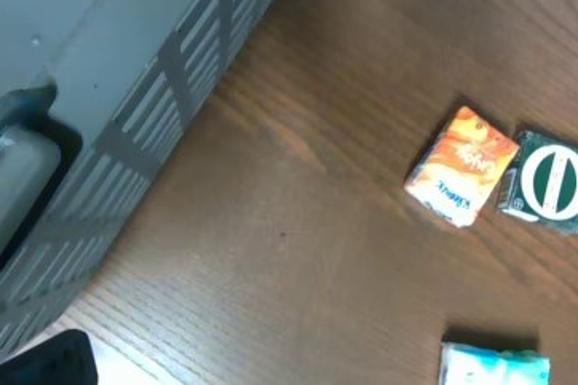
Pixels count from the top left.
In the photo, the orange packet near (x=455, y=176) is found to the right of the gripper.
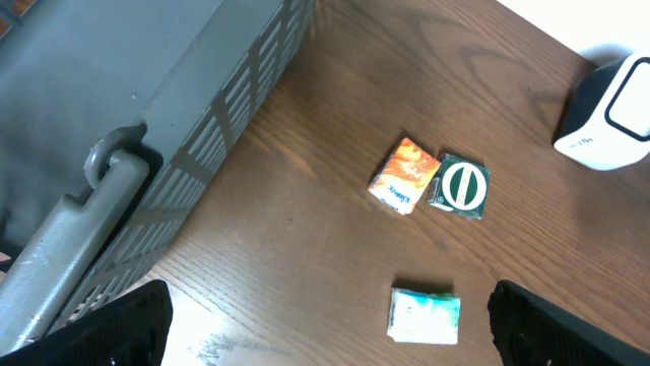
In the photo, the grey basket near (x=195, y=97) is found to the left of the gripper.
